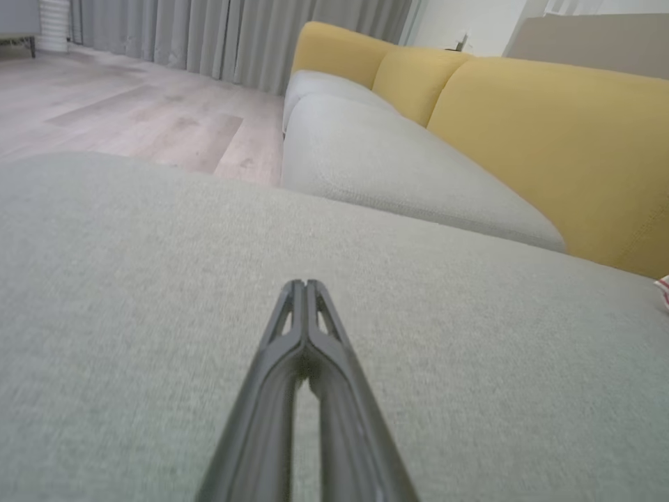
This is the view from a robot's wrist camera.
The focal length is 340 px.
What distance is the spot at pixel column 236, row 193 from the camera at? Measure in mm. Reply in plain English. Seen from the camera, the spot at pixel column 236, row 193 lies at a depth of 360 mm.
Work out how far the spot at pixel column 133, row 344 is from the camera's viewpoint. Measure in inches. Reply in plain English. The spot at pixel column 133, row 344 appears at a camera distance of 6.5 in.
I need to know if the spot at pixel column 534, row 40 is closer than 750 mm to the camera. nope
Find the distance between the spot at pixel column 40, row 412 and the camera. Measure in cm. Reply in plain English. In camera coordinates, the spot at pixel column 40, row 412 has a depth of 12.6 cm.
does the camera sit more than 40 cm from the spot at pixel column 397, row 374 nope
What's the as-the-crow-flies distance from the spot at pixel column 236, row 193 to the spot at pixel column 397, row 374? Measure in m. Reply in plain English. The spot at pixel column 236, row 193 and the spot at pixel column 397, row 374 are 0.252 m apart.
